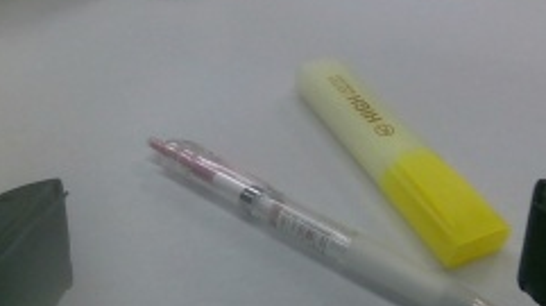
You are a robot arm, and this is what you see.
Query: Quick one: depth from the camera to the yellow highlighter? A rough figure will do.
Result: 15 cm
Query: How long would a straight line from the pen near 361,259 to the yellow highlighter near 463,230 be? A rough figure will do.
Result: 3 cm
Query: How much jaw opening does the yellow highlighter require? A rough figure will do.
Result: 2 cm
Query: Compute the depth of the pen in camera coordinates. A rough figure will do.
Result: 15 cm
